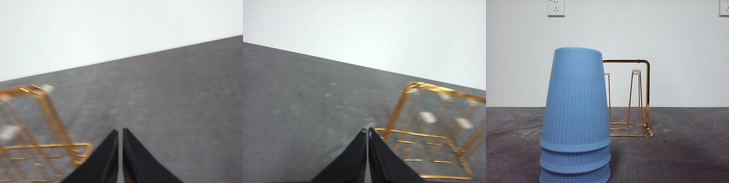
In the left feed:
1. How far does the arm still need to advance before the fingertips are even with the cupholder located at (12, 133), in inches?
6
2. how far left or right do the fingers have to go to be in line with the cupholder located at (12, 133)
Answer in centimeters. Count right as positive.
-14
